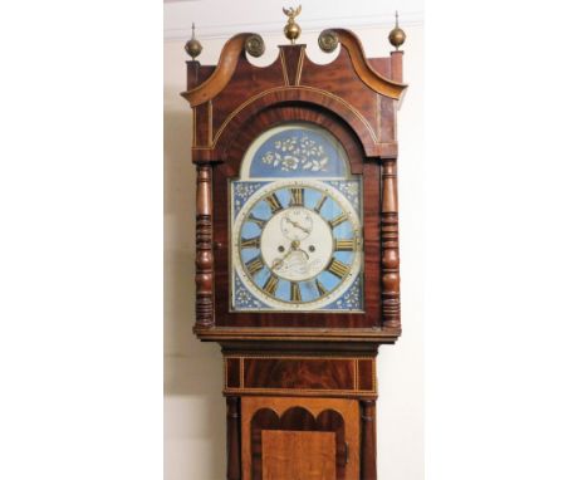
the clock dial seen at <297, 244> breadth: 0.3 metres
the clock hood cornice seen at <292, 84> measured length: 0.6 metres
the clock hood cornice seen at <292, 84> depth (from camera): 2.1 metres
